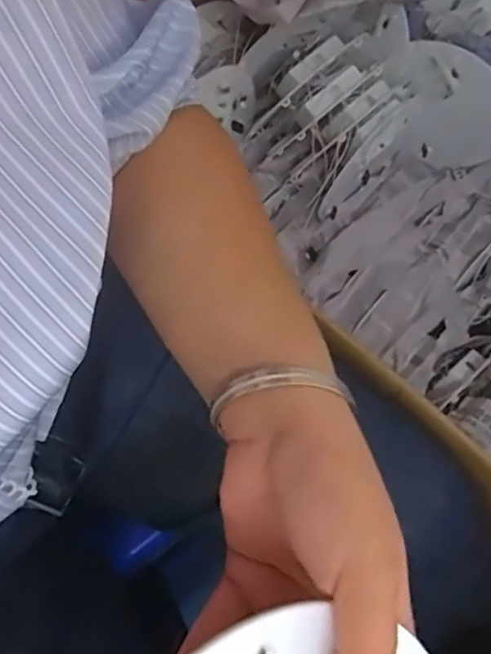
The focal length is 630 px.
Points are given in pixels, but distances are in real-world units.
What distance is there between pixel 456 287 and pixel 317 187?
170mm

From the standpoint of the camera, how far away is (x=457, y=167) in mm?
675

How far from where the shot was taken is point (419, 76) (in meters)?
0.621

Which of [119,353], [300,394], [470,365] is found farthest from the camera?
[470,365]

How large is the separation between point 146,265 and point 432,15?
1.533ft

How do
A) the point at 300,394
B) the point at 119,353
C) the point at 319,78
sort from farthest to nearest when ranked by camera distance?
the point at 319,78 > the point at 119,353 > the point at 300,394

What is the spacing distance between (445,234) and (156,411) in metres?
0.382

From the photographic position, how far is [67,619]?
1.414 ft

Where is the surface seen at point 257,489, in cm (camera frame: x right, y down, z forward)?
(0.4, 6.1, 24.8)

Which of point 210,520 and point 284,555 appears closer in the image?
point 284,555

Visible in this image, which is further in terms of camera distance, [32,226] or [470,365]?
[470,365]

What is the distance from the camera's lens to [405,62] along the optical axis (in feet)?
2.036

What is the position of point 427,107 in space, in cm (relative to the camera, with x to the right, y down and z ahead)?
(18.6, -22.5, 64.2)

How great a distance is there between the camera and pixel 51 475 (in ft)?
1.214

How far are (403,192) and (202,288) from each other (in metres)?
0.431

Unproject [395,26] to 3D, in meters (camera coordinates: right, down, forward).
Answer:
(0.146, -0.292, 0.601)

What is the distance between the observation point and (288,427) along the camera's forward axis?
23.8cm

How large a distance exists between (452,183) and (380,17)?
0.185 meters

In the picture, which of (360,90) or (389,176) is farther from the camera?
(389,176)

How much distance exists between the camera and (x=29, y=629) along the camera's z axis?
0.420 m

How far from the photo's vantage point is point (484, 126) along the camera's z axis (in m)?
0.621

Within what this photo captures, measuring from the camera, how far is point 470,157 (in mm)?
663

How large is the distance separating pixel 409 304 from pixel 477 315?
0.221 feet
